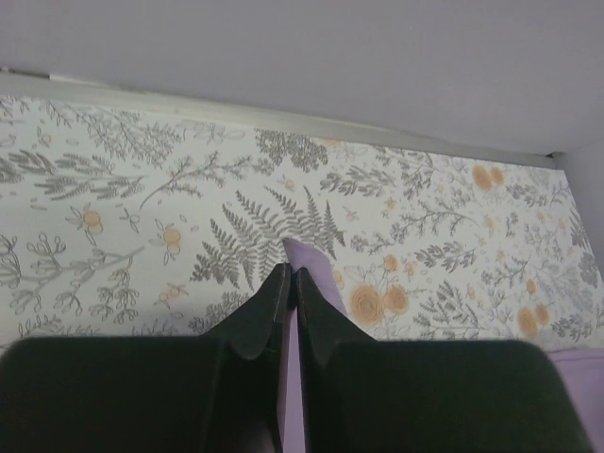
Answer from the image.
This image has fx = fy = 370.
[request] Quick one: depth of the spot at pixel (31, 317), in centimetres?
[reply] 23.3
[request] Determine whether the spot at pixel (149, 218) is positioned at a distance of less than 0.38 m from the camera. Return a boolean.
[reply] true
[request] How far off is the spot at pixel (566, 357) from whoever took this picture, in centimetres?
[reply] 48.9
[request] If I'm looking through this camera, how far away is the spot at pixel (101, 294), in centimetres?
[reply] 25.5
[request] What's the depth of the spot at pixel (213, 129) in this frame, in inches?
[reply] 13.3
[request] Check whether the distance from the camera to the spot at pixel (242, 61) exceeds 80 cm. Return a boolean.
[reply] false
